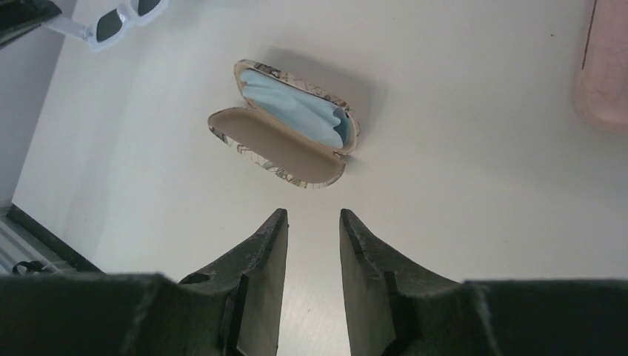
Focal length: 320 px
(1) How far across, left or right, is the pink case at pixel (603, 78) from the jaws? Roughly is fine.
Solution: Right by 20cm
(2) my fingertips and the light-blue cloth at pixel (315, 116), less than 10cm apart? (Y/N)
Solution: N
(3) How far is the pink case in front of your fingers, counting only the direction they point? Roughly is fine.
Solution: ~11cm
